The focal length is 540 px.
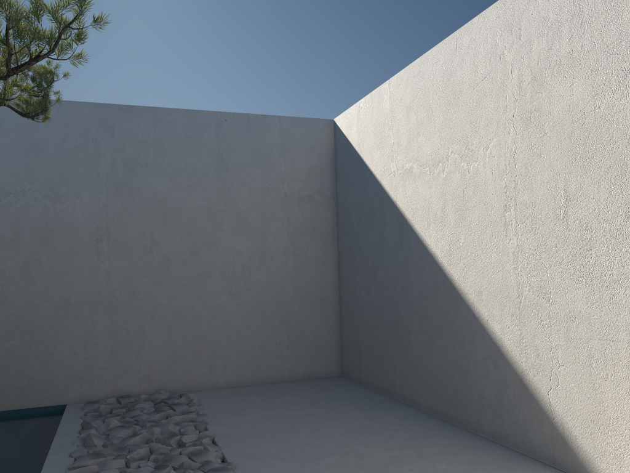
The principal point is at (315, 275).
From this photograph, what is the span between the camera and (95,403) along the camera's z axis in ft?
15.7

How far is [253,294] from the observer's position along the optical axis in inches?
218

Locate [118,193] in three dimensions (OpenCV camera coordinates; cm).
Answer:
(-184, -78, 509)

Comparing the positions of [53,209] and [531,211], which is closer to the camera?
[531,211]

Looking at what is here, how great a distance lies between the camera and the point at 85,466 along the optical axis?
10.5 feet

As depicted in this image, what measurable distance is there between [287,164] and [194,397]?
2507 mm

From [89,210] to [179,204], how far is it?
2.68 ft

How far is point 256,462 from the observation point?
10.7ft

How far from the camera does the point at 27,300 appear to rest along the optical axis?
15.8 ft

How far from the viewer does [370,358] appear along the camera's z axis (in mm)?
5180

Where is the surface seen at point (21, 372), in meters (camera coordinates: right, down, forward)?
(-2.60, 0.86, 4.81)

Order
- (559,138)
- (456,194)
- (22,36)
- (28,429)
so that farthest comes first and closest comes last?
1. (28,429)
2. (456,194)
3. (559,138)
4. (22,36)

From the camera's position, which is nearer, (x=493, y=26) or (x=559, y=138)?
(x=559, y=138)

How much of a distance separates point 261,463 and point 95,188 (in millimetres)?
3129

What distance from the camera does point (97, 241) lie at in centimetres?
503

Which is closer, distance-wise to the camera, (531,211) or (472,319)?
(531,211)

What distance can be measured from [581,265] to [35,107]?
298 centimetres

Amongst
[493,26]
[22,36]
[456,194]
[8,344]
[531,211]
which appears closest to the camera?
[22,36]

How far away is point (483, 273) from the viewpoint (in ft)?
11.7

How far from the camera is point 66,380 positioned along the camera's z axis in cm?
494

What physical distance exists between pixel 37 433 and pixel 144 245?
6.11 feet

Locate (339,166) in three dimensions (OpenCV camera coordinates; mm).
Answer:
(262, -1149, 5720)

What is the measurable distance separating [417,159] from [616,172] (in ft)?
6.04
